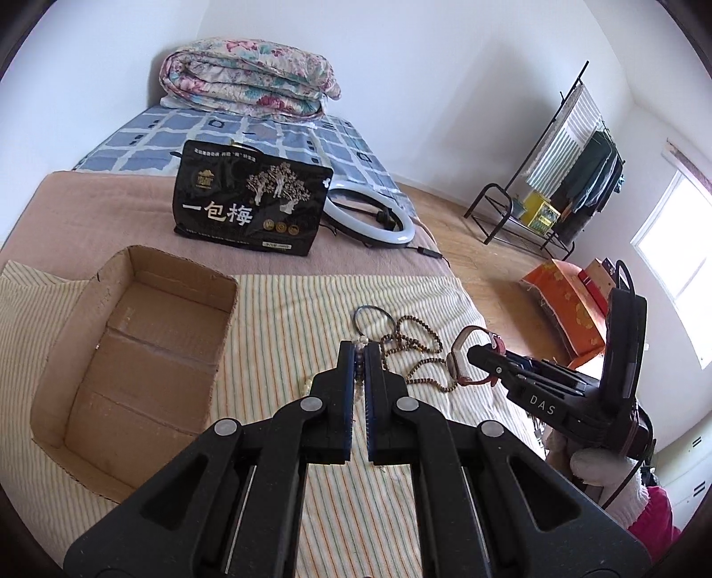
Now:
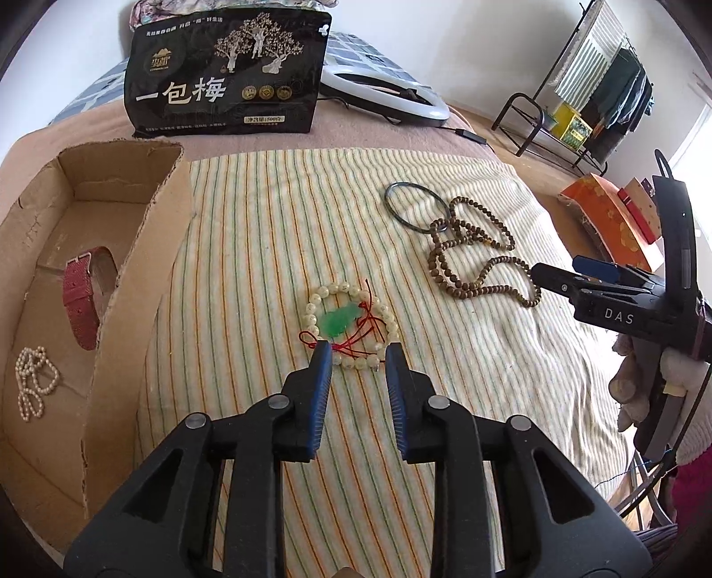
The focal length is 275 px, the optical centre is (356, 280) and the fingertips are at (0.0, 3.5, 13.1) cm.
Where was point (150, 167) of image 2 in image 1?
[210, 286]
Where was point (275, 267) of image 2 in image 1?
[286, 362]
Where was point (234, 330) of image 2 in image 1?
[264, 398]
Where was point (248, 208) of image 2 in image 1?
[269, 320]
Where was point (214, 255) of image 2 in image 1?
[249, 351]
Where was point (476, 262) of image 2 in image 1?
[409, 363]
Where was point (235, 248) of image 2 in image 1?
[262, 347]
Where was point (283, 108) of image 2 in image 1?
[291, 239]
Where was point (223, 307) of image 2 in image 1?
[258, 384]
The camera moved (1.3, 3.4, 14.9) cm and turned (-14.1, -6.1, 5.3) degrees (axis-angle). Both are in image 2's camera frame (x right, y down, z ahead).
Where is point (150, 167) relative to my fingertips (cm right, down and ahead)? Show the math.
Same point in image 1: (210, 286)
Lens distortion: too large to triangulate
Depth by eye ~ 14.9 cm
Right of the camera ~ -15.4 cm
Down from the camera ~ -8.4 cm
Offset = (right, down, depth) - fingertips = (-15.4, -8.4, 14.9) - (0.0, 3.5, 13.1) = (-15.4, -11.9, 1.8) cm
Between the fingers? no
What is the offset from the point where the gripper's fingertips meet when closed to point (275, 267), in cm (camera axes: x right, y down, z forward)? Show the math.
Same point in image 1: (286, 362)
Lens distortion: small
With the camera's turn undone = (286, 362) rotated by (14.1, 6.1, -5.3) degrees = (323, 296)
Disparity in x = 323 - 275 = 48 px
Pixels from centre = 323 - 356 = -33 px
Depth = (focal length * move right - pixels from centre * move ahead) / disparity = (275 * 1.3 - (-33) * 14.9) / 48 = (357.5 - (-491.7)) / 48 = 849.2 / 48 = 17.7 cm
Right of the camera ~ -5.4 cm
Down from the camera ~ -0.9 cm
Offset = (right, down, depth) - fingertips = (-5.4, -0.9, 17.7) - (0.0, 3.5, 13.1) = (-5.4, -4.4, 4.6) cm
Between the fingers? no
